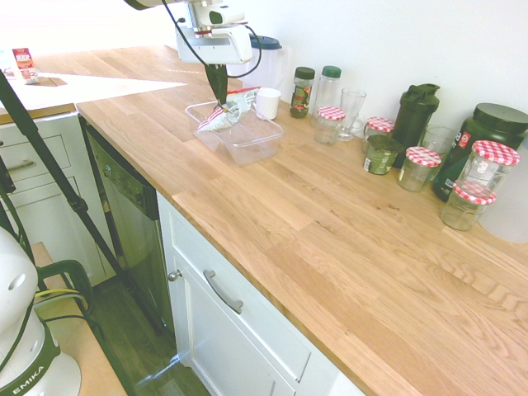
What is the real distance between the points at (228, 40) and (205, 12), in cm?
6.7
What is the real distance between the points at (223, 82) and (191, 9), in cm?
16.2
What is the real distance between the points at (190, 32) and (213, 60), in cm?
7.8
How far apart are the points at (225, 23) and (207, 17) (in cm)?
4.4
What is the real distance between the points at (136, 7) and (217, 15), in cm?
15.2
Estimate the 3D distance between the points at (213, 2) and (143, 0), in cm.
13.8
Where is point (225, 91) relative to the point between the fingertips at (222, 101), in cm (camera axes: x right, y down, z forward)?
1.0, -1.9, -1.7
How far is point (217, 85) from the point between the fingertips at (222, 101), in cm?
4.3
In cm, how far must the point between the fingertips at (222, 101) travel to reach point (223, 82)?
5.0
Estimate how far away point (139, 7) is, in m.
0.617
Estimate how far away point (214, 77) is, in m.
0.762
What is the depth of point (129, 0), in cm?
59.1
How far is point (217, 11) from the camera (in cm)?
64.2
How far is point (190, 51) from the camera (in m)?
0.753
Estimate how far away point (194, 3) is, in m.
0.649
